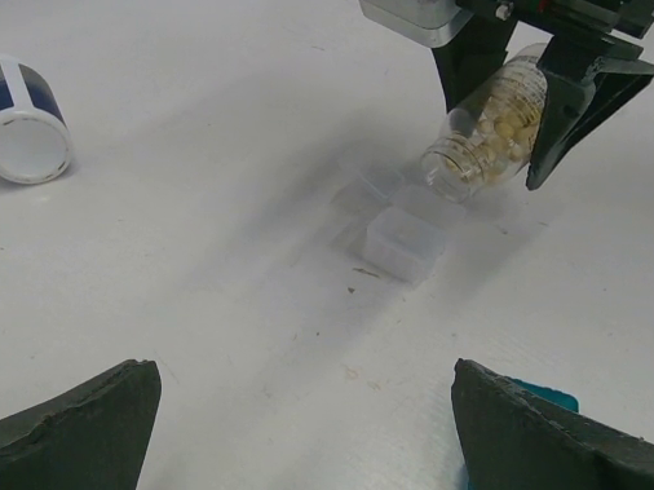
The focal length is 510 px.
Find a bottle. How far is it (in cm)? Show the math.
Position in the image: (486, 141)
Edge pixels: (470, 95), (528, 162)
Size in the image = √((528 - 470)² + (162 - 95)²) = 89 px
True size ≈ 5.0 cm
Depth = focal length · true size / size in the image = 510 · 5.0 / 89 = 28.7 cm
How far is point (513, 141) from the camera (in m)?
0.277
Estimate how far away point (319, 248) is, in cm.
30.1
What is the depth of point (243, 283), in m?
0.282
